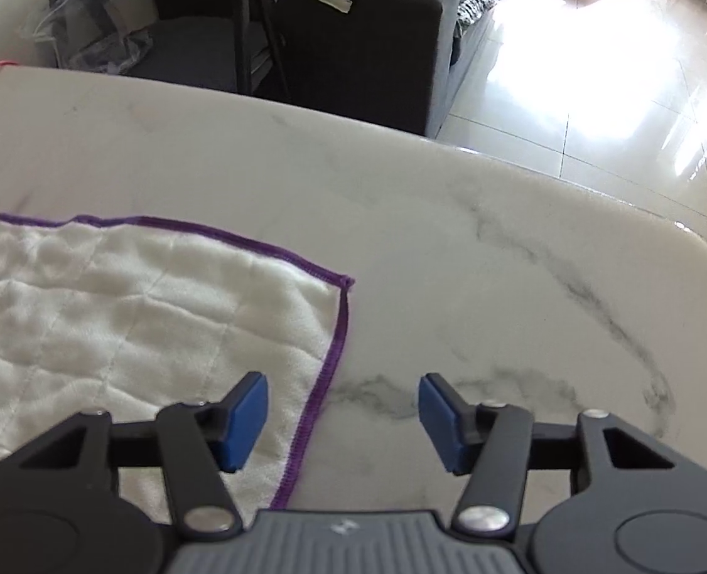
Q1. Estimate how far from the lens the glossy floor at x=618, y=100 is. Report lengths in cm.
A1. 153 cm

Q2. Between the spot at pixel x=93, y=40 and the spot at pixel x=464, y=54, which is nearer the lens?
A2. the spot at pixel x=93, y=40

Q3. Which of these two is further from the camera: the spot at pixel x=450, y=19, the spot at pixel x=705, y=176?
A3. the spot at pixel x=705, y=176

Q4. Estimate how far from the lens the spot at pixel x=609, y=422 is. Report lengths in cm.
A4. 8 cm

Q5. In this picture, how far from the camera is the spot at pixel x=135, y=446 (cm)?
A5. 8 cm

